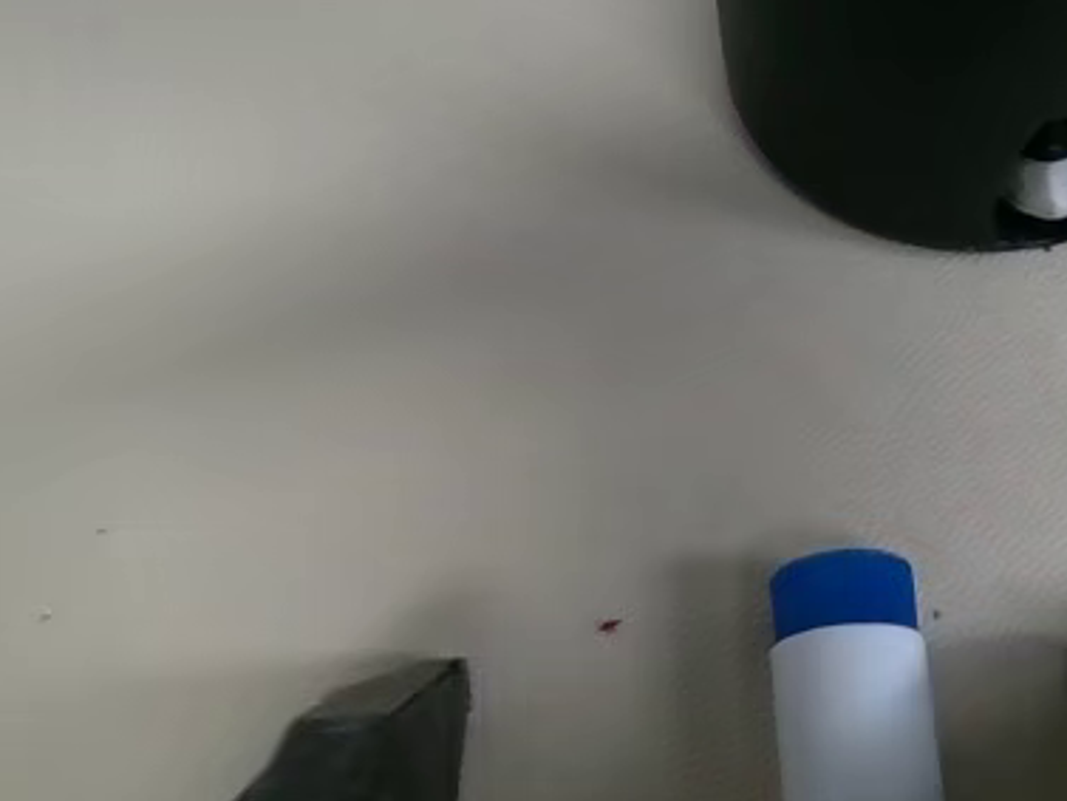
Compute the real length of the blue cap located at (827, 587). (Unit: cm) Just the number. 1.2
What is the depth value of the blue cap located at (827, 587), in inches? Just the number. 3.8
